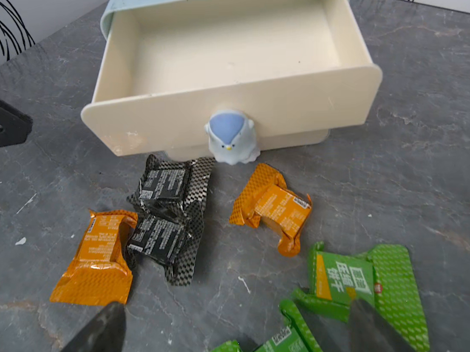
In the camera frame, which vertical direction should the end effector take to avoid the pulled-out drawer near (236, 104): down or up?
down
Looking at this image, if the gripper moves 16 cm forward, will the fingertips stop short of the pulled-out drawer near (236, 104)? Yes or no?
no
